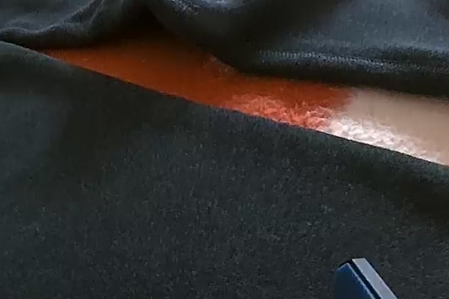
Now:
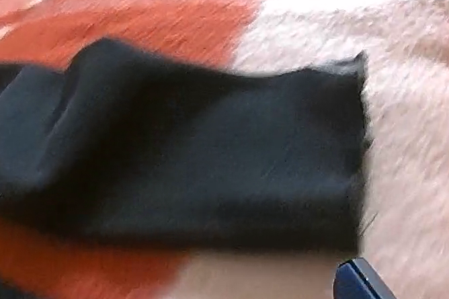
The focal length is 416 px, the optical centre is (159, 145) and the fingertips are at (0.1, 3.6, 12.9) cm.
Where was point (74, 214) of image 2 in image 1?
[252, 44]
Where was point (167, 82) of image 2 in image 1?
out of view
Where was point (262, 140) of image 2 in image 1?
[404, 22]
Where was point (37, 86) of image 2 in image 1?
out of view
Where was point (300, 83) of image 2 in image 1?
out of view
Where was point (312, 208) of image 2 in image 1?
out of view
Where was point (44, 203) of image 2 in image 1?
[230, 22]
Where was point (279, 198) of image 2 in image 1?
[432, 54]
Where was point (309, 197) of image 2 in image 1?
out of view
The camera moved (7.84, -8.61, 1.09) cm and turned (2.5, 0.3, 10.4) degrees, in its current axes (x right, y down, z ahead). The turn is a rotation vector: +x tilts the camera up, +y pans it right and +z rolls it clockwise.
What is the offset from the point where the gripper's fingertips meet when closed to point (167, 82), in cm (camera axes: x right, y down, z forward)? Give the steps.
Same point in image 1: out of view, so can't triangulate
Depth ≈ 21.9 cm
Right of the camera = (x − centre x) × depth ÷ focal length = (167 − 159) × 21.9 ÷ 416 = 0.4 cm
Down from the camera = (y − centre y) × depth ÷ focal length = (82 − 145) × 21.9 ÷ 416 = -3.3 cm
From the fingertips = (right, down, depth) − fingertips = (0.4, -3.3, 21.9) − (0.1, 3.6, 12.9) = (0.3, -6.9, 9.0) cm
Between the fingers? no
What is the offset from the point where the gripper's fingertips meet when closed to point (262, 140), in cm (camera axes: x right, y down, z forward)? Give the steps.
Same point in image 1: (404, 22)
Lens distortion: too large to triangulate
Depth ≈ 19.8 cm
Right of the camera = (x − centre x) × depth ÷ focal length = (262 − 159) × 19.8 ÷ 416 = 4.9 cm
Down from the camera = (y − centre y) × depth ÷ focal length = (140 − 145) × 19.8 ÷ 416 = -0.2 cm
From the fingertips = (right, down, depth) − fingertips = (4.9, -0.2, 19.8) − (0.1, 3.6, 12.9) = (4.8, -3.8, 6.9) cm
Between the fingers? no
